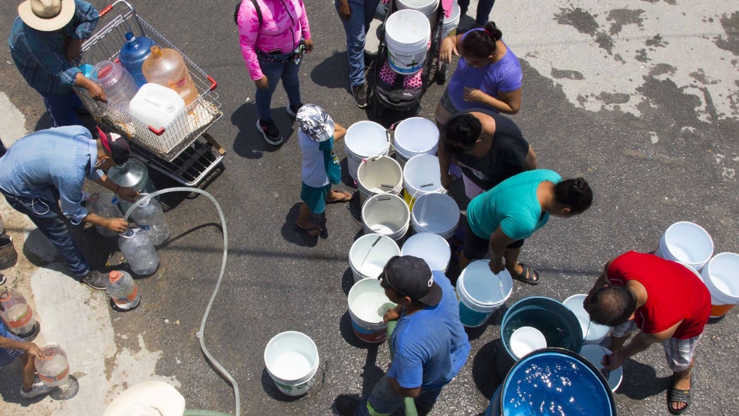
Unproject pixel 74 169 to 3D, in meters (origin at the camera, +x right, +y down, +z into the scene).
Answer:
(-2.31, -0.30, 4.07)

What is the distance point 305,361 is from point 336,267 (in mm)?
982

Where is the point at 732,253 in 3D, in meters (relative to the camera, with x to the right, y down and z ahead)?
(3.25, 0.41, 5.11)

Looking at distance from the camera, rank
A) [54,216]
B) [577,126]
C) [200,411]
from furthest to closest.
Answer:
1. [577,126]
2. [54,216]
3. [200,411]

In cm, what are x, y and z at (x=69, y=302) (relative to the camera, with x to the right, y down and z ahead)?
(-280, 88, 484)

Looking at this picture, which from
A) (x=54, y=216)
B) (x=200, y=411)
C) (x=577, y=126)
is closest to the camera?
(x=200, y=411)

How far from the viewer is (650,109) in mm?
6278

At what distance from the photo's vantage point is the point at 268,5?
4.77 meters

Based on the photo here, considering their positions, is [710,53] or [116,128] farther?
[710,53]

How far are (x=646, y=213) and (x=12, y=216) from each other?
643 centimetres

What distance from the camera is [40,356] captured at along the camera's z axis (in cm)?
427

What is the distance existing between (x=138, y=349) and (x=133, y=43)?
2832 millimetres

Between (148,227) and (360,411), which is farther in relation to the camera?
(148,227)

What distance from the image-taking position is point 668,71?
6.59 metres

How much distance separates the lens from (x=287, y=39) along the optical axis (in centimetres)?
503

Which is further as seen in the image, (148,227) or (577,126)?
(577,126)

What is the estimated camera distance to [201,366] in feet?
14.9

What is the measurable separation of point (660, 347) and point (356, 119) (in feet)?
12.1

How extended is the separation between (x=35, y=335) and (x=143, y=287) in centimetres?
98

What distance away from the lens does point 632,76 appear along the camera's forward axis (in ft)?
21.4

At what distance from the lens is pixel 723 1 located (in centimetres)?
727

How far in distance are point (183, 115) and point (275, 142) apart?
53.4 inches

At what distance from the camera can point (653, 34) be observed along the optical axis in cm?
693
